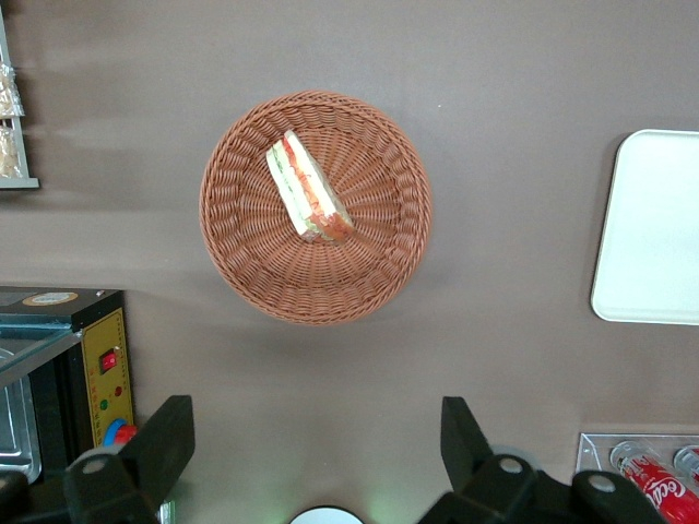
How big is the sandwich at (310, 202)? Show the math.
Real span ≈ 14.7 cm
Endpoints: (275, 143), (334, 243)
Apparent span = √((334 − 275)² + (243 − 143)²) = 116 px
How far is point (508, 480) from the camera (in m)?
0.099
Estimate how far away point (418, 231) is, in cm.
53.7
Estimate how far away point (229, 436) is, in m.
0.660
